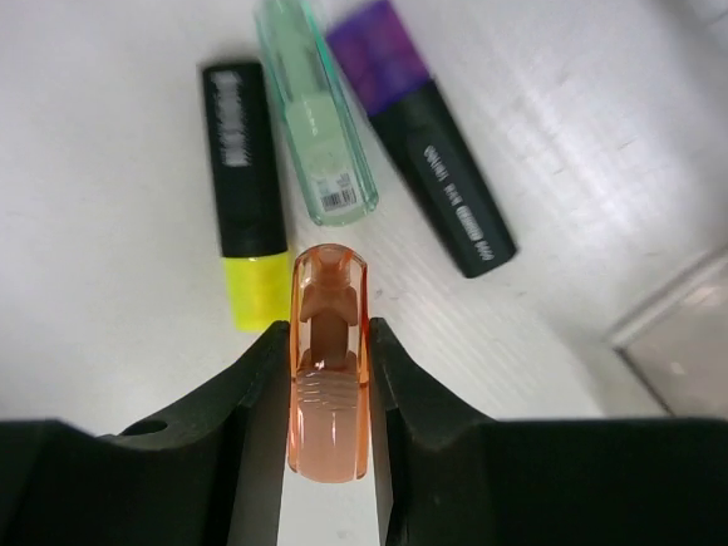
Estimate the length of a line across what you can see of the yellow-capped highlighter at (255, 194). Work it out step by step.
Actual span ≈ 2.4 cm
Endpoints: (216, 200), (278, 191)
Span in pixels = √((278 - 216)² + (200 - 191)²) = 63 px
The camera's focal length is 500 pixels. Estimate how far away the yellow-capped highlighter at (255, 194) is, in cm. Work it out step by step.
Depth = focal length × actual span / span in pixels = 500 × 2.4 / 63 = 19.0 cm
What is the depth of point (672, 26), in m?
0.17
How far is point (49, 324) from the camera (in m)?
0.23
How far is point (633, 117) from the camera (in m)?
0.18
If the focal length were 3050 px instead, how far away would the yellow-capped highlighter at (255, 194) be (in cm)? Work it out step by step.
Depth = focal length × actual span / span in pixels = 3050 × 2.4 / 63 = 116.2 cm
